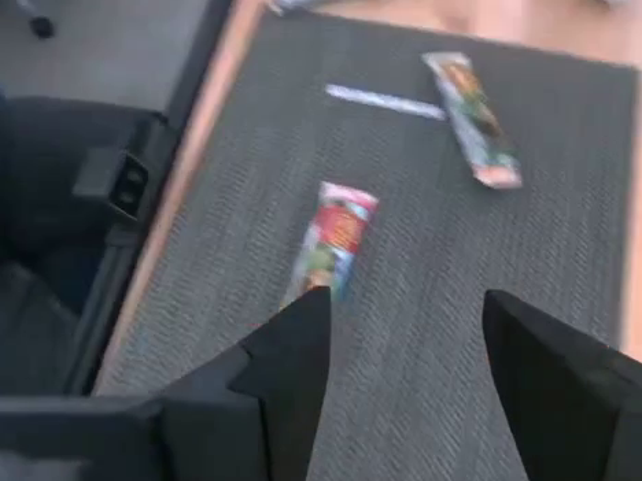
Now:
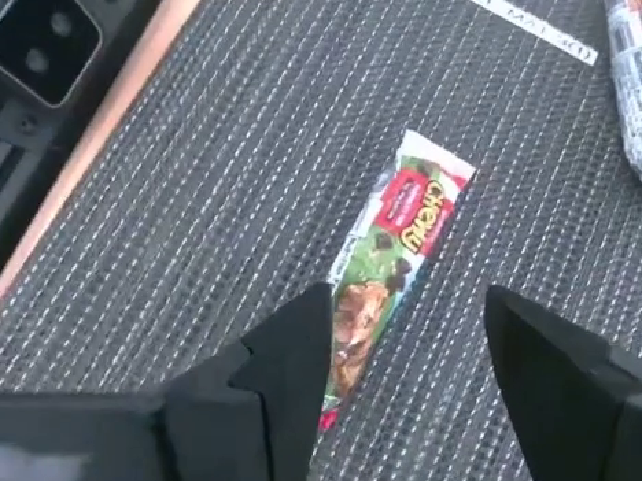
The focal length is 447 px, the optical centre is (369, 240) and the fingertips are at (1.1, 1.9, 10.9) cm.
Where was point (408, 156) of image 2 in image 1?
[326, 197]
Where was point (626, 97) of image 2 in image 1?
[461, 132]
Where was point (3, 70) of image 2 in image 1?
[115, 207]
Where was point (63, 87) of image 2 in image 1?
[139, 208]
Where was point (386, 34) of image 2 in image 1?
[307, 132]
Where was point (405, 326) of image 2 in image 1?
[347, 294]
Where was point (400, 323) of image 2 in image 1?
[344, 292]
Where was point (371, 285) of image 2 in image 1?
[316, 271]
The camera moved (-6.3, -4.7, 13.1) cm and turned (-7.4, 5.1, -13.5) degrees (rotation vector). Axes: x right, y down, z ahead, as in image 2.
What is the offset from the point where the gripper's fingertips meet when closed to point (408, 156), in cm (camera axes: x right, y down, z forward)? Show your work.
In image 1: (326, 197)
Lens distortion: small
Corrected for the turn = (326, 197) rotated by (7.4, -5.1, 13.5) degrees = (303, 123)
Disparity in x = 303 − 408 = -105 px
Pixels from centre = 303 − 369 = -66 px
Depth = (focal length × move right − pixels from centre × move ahead) ÷ disparity = (447 × (-6.3) − (-66) × 13.1) ÷ (-105) = (-2816.1 − (-864.6)) ÷ (-105) = -1951.5 ÷ (-105) = 18.6 cm
Right of the camera = (x − centre x) × depth ÷ focal length = (408 − 369) × 18.6 ÷ 447 = 1.6 cm
Down from the camera = (y − centre y) × depth ÷ focal length = (156 − 240) × 18.6 ÷ 447 = -3.5 cm
From the fingertips = (right, down, depth) − fingertips = (1.6, -3.5, 18.6) − (1.1, 1.9, 10.9) = (0.5, -5.4, 7.7) cm
Between the fingers? no
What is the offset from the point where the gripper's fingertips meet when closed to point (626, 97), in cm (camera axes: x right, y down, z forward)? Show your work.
In image 1: (461, 132)
Lens distortion: small
Corrected for the turn = (461, 132) rotated by (7.4, -5.1, 13.5) degrees = (453, 92)
Disparity in x = 453 − 626 = -173 px
Pixels from centre = 453 − 369 = 84 px
Depth = (focal length × move right − pixels from centre × move ahead) ÷ disparity = (447 × (-6.3) − 84 × 13.1) ÷ (-173) = (-2816.1 − 1100.4) ÷ (-173) = -3916.5 ÷ (-173) = 22.6 cm
Right of the camera ≈ 13.1 cm
Down from the camera ≈ -7.3 cm
From the fingertips = (right, down, depth) − fingertips = (13.1, -7.3, 22.6) − (1.1, 1.9, 10.9) = (12.0, -9.2, 11.7) cm
Between the fingers? no
